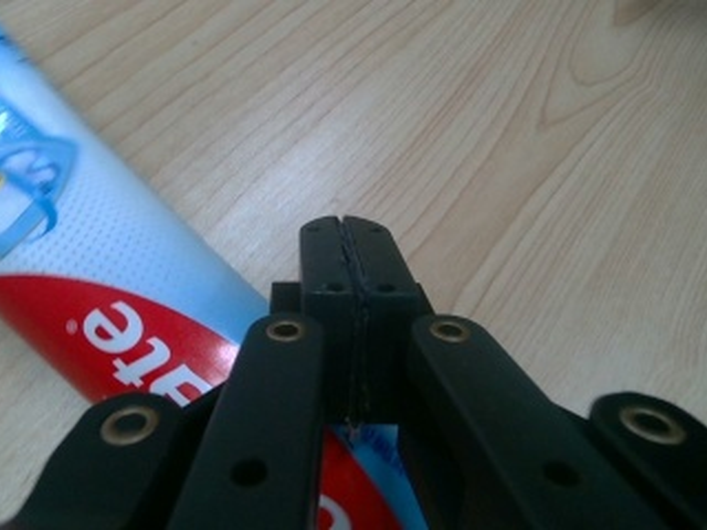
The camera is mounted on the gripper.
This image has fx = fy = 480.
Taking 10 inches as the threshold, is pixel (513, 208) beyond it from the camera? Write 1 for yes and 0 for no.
0
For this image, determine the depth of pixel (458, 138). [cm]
Somewhere near 16 centimeters.
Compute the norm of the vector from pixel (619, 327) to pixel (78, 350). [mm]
147 millimeters or so.
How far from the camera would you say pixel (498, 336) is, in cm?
It's 14 centimeters away.
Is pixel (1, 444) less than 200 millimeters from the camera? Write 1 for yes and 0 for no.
1
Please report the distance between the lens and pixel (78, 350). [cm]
9 centimeters.
